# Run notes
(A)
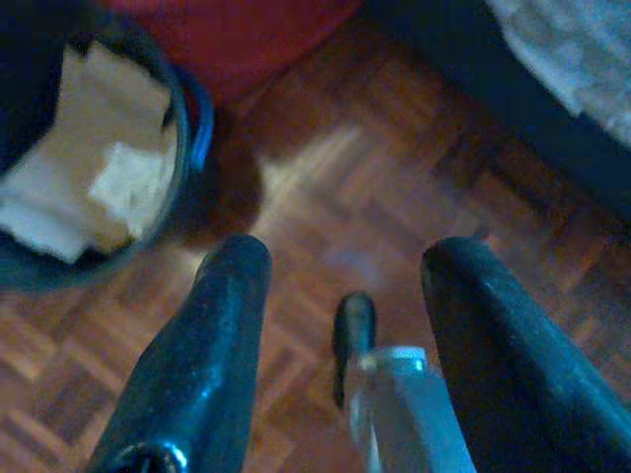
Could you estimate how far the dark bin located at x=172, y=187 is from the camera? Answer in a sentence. The camera is separated from the dark bin located at x=172, y=187 by 37.0cm.
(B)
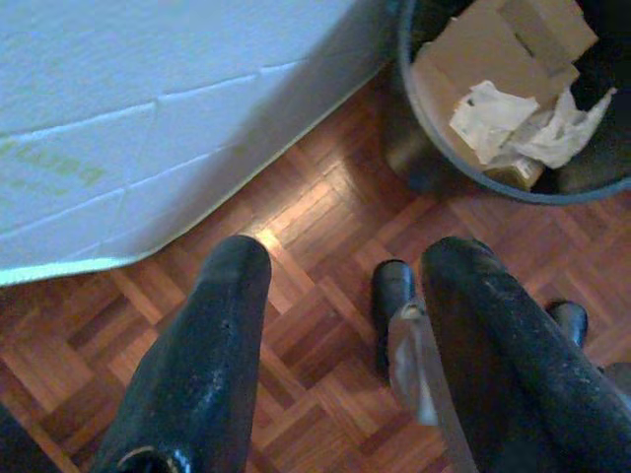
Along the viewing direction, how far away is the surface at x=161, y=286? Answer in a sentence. The surface at x=161, y=286 has a depth from the camera of 62.2cm.
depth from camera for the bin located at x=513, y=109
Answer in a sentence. In this image, the depth of the bin located at x=513, y=109 is roughly 48.4cm.
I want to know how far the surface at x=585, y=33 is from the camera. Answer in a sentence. The distance from the camera to the surface at x=585, y=33 is 42.9cm.
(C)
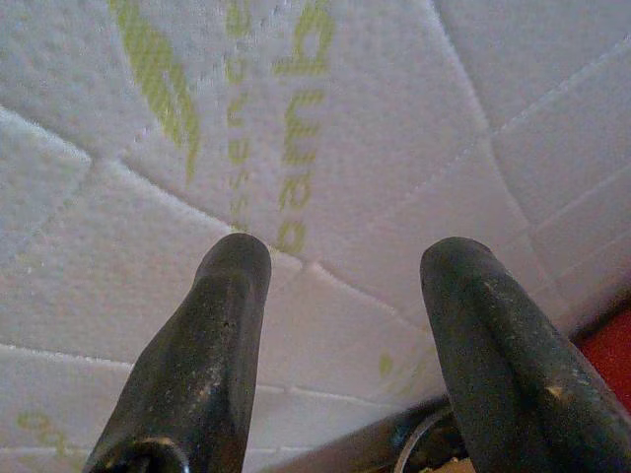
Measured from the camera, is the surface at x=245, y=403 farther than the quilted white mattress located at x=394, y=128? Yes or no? no
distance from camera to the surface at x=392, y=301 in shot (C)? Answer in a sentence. The distance from the camera to the surface at x=392, y=301 in shot (C) is 24.7cm.
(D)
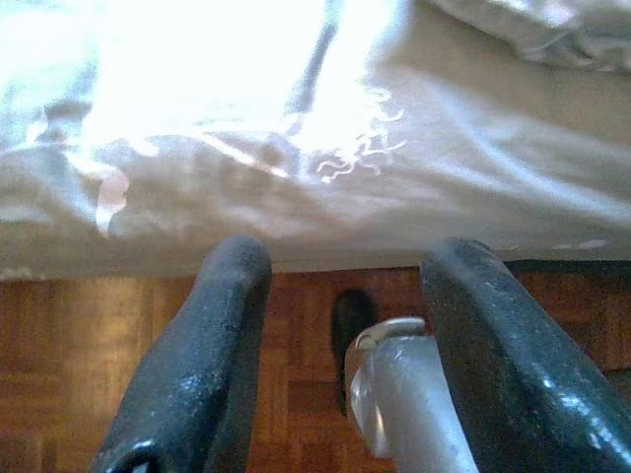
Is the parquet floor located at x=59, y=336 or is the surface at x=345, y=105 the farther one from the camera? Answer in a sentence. Ranking the parquet floor located at x=59, y=336 and the surface at x=345, y=105 by depth, the farther comes out as the parquet floor located at x=59, y=336.
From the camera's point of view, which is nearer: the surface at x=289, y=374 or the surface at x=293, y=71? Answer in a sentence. Of the surface at x=289, y=374 and the surface at x=293, y=71, nearest the camera position is the surface at x=293, y=71.
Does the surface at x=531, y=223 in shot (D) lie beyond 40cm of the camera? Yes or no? no
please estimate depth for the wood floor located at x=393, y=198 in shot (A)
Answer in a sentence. By my estimate, the wood floor located at x=393, y=198 in shot (A) is 65.5cm from the camera.
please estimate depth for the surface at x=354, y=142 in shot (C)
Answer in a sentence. The surface at x=354, y=142 in shot (C) sits 15.2cm from the camera.
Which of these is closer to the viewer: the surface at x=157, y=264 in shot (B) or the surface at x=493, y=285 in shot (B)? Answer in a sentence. Comparing how far the surface at x=157, y=264 in shot (B) and the surface at x=493, y=285 in shot (B) are from the camera, the nearer is the surface at x=493, y=285 in shot (B).
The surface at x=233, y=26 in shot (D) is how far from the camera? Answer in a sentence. From where the picture was taken, the surface at x=233, y=26 in shot (D) is about 23.4cm away.
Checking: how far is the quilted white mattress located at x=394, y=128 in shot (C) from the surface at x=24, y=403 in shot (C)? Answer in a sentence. The direct distance between the quilted white mattress located at x=394, y=128 in shot (C) and the surface at x=24, y=403 in shot (C) works out to 23.3cm.
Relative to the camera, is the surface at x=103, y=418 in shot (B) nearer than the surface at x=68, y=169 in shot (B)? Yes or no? no
